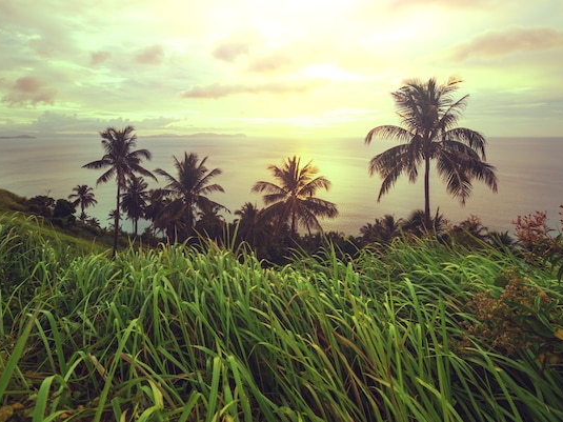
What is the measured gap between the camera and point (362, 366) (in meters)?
2.78

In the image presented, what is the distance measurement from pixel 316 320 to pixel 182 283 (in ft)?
4.98

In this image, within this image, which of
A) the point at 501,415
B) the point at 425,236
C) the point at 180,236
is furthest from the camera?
the point at 180,236

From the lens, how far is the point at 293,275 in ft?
12.8

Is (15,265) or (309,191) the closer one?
(15,265)

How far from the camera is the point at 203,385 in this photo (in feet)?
8.00

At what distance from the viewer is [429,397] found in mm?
2497

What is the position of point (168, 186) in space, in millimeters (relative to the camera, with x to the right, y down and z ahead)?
(-11981, -2576, 38788)

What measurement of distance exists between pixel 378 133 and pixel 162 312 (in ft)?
78.4

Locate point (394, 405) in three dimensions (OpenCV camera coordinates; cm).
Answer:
(70, 120, 221)

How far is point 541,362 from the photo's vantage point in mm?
2393

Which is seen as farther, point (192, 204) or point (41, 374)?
point (192, 204)

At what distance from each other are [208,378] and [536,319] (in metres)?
2.38

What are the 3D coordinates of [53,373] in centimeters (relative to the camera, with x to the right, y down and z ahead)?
(-173, 123, 277)

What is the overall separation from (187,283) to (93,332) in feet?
3.16

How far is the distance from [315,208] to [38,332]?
30.1 m

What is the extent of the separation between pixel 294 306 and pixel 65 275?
258 cm

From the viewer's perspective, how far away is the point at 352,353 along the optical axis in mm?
2947

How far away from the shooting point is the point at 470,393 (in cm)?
247

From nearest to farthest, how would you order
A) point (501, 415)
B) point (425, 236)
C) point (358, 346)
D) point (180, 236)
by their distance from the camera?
point (501, 415) → point (358, 346) → point (425, 236) → point (180, 236)

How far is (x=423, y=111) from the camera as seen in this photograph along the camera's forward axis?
2530 centimetres

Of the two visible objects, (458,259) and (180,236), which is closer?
(458,259)

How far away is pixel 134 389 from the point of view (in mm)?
2679
